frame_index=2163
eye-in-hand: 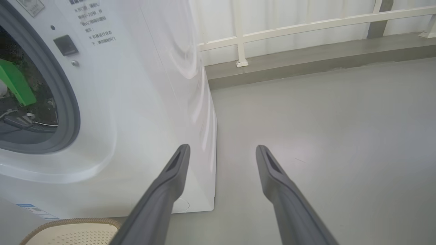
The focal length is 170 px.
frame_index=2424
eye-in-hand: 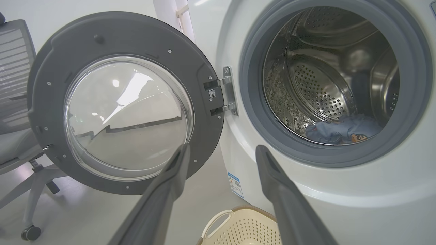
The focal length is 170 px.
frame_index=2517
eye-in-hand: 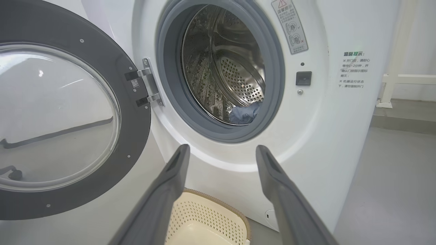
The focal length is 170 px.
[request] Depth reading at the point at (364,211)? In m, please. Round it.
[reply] 0.52 meters.
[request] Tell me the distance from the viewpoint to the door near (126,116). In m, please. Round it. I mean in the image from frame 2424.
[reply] 0.38 meters.
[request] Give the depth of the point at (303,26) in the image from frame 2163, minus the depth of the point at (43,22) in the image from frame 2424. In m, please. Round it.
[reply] -0.55 meters.
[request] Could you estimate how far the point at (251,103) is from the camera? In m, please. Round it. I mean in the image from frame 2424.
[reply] 0.45 meters.
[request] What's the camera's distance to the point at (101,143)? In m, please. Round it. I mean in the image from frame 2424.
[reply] 0.40 meters.
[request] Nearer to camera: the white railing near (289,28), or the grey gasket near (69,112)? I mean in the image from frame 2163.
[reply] The grey gasket.
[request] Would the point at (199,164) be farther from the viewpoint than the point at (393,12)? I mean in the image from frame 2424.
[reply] Yes.
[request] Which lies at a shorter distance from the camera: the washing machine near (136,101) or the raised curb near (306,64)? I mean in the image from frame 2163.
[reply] The washing machine.
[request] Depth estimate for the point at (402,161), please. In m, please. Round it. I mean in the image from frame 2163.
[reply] 0.49 meters.
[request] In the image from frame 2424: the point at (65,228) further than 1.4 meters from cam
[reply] No.
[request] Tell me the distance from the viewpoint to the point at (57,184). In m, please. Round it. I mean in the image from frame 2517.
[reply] 0.43 meters.
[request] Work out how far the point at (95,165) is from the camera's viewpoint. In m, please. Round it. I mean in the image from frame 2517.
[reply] 0.47 meters.
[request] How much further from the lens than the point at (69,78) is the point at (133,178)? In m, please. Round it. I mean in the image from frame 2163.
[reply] 0.13 meters.
